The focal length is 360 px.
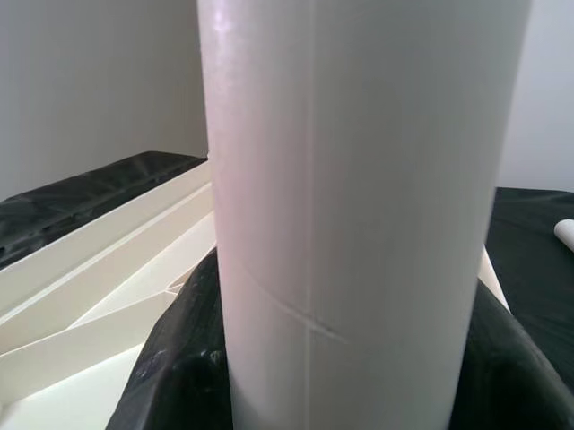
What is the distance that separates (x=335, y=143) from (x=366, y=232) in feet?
0.04

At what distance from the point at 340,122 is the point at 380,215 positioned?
0.55 inches

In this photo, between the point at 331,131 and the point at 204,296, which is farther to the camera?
the point at 204,296

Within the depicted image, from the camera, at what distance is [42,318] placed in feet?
0.71

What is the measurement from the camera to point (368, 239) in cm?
5.1

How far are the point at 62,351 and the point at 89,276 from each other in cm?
6.6

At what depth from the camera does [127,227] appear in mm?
322

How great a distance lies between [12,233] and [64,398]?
26.5 centimetres

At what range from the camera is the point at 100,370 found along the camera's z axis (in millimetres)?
193

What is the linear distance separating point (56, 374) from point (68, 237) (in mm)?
113

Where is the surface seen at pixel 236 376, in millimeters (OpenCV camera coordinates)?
(-8, 27, 59)

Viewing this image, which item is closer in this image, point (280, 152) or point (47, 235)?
point (280, 152)

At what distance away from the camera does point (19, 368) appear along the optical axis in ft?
0.60

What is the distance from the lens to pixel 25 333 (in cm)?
20.5

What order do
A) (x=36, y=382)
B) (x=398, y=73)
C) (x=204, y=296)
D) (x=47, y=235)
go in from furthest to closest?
(x=47, y=235) > (x=36, y=382) > (x=204, y=296) > (x=398, y=73)

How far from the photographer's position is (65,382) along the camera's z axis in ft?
0.61

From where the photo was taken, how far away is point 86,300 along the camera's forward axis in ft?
0.78

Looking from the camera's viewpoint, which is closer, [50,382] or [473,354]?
[473,354]

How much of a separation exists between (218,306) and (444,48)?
0.05m

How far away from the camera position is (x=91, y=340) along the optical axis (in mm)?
204

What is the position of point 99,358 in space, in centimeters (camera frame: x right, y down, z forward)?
(-10.2, 8.2, 19.7)

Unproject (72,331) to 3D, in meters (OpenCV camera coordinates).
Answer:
(-0.123, 0.070, 0.206)

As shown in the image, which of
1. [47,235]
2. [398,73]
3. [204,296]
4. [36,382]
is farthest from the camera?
[47,235]
